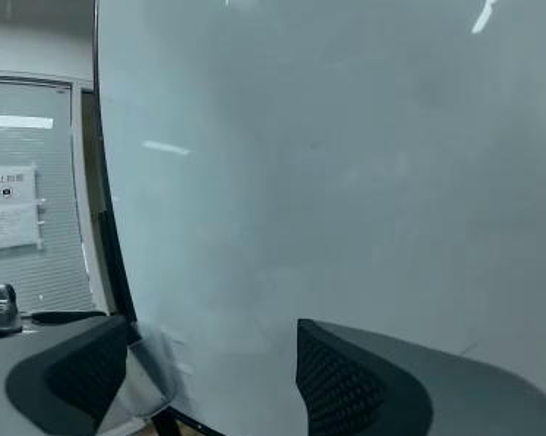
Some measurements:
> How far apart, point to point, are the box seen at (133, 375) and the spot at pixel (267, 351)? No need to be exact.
Around 15 centimetres, point to point.
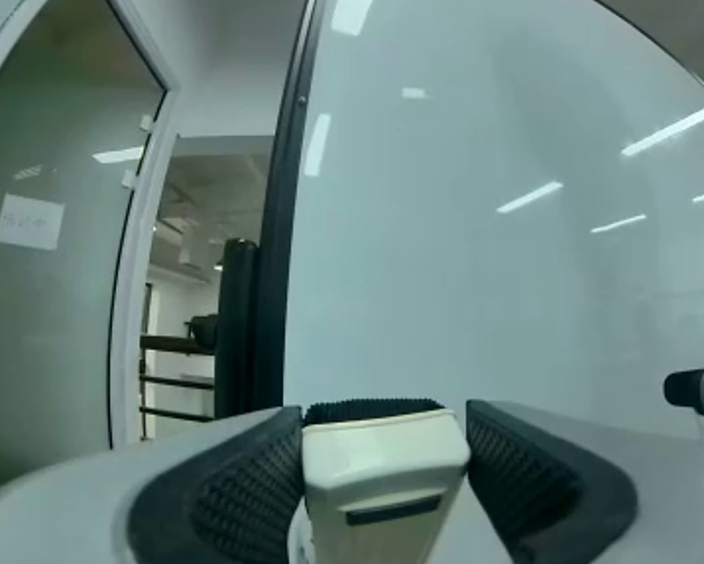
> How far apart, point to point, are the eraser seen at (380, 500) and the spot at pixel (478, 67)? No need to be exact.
Around 33 centimetres, point to point.
